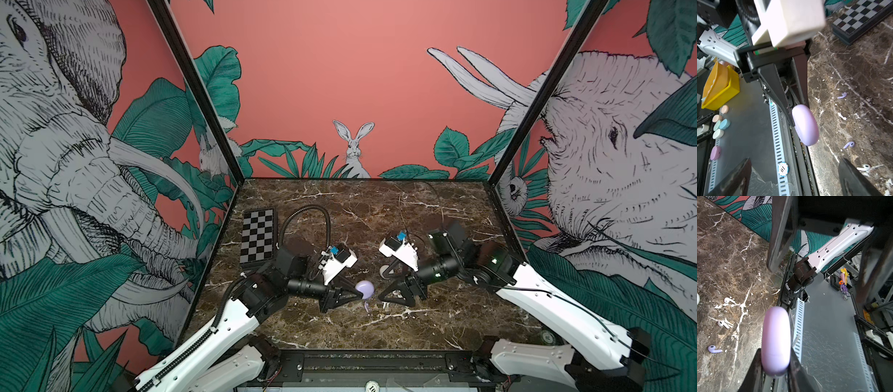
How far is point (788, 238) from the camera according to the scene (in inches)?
4.90

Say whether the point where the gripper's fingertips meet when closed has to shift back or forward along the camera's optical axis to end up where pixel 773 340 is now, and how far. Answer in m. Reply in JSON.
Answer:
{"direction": "back", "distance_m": 0.022}

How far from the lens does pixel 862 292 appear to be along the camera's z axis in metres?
0.098

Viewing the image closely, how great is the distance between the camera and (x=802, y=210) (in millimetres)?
130

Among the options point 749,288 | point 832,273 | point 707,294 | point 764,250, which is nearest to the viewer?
point 707,294

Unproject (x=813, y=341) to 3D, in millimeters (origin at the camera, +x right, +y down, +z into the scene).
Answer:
(68, 172, 457)

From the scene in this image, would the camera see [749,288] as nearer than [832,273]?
Yes

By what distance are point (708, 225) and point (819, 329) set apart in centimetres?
63.5

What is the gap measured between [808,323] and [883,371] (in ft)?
1.689

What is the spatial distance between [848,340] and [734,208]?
908mm

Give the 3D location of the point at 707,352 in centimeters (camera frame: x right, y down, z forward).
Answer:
(-20.7, 13.0, 23.0)

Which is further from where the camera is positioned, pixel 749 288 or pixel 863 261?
pixel 749 288

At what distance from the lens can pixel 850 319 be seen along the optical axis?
0.727 metres

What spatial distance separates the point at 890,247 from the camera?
8.5cm

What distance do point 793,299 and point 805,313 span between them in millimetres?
80

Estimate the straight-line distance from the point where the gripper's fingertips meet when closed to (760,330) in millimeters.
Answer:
267

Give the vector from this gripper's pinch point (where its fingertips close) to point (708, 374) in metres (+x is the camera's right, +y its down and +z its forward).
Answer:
(-0.173, 0.119, 0.120)

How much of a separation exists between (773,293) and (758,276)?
95 mm

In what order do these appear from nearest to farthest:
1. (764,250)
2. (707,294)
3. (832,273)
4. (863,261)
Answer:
1. (863,261)
2. (707,294)
3. (764,250)
4. (832,273)

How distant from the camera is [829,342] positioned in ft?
1.676

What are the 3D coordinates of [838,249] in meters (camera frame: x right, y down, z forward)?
(0.136, -0.138, 0.390)

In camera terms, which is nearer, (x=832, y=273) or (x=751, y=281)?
(x=751, y=281)

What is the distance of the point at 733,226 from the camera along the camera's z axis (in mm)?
496

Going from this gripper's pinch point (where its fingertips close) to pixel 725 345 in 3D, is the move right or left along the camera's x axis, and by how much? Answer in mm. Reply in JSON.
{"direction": "left", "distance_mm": 163}

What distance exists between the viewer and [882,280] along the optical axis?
8.8 cm

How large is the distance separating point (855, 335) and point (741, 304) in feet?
2.046

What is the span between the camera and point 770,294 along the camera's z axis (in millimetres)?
437
